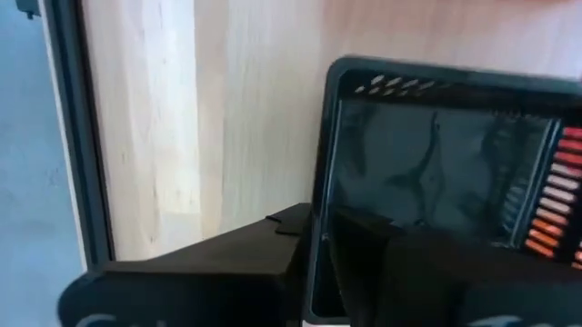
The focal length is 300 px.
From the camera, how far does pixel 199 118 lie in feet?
0.94

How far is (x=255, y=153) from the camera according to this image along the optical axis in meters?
0.30

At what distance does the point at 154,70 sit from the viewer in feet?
0.91

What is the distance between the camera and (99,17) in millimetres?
263

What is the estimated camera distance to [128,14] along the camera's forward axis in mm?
264

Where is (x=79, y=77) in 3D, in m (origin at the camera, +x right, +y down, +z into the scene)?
(-0.198, -0.082, 0.270)

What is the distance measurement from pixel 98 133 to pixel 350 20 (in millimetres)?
267

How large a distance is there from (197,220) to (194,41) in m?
0.18

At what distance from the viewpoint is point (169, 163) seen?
29.6 centimetres

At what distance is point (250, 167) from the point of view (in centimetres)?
30.2

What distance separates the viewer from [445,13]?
27.8 cm

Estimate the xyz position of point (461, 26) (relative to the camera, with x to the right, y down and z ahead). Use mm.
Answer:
(161, -134, 280)

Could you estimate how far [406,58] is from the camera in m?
0.28

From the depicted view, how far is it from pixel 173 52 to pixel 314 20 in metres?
0.14

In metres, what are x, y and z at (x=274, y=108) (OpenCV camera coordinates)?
(-0.019, -0.057, 0.290)

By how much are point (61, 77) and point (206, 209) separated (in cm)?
18.1

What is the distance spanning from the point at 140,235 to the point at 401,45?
0.33 m

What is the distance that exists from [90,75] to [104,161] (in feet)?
0.27
